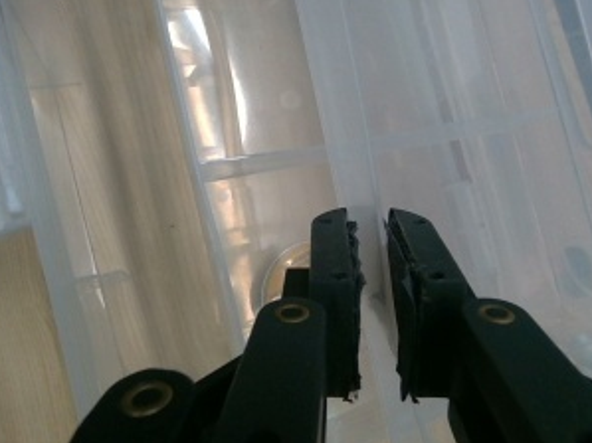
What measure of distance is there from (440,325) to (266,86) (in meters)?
0.242

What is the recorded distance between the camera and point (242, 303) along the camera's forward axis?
0.276 m

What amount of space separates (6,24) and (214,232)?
14.5 cm

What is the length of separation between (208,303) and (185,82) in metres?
0.141

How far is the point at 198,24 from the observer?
0.281 meters

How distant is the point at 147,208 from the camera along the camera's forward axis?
26.8 cm

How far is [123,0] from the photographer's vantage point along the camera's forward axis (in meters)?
0.281

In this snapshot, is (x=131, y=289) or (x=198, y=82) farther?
(x=198, y=82)

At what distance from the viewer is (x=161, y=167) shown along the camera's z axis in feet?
0.900

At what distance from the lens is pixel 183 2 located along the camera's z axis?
27.5 cm

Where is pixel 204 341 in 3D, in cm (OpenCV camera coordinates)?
(-5.5, 7.3, 26.8)

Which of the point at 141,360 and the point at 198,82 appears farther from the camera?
the point at 198,82

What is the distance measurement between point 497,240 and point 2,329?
0.854 ft

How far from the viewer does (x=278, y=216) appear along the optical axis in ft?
0.924

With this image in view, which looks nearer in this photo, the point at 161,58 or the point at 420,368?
the point at 420,368

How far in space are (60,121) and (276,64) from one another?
0.445 ft

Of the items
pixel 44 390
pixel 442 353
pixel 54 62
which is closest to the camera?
pixel 442 353

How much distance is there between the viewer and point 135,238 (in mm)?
264

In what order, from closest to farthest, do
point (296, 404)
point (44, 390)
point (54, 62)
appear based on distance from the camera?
point (296, 404) < point (44, 390) < point (54, 62)

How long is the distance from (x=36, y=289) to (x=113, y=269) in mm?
39

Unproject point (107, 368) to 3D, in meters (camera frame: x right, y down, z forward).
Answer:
(-0.105, 0.083, 0.250)

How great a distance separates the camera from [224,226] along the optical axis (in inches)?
10.90

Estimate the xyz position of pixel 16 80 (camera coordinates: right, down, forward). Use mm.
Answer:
(-105, -54, 170)
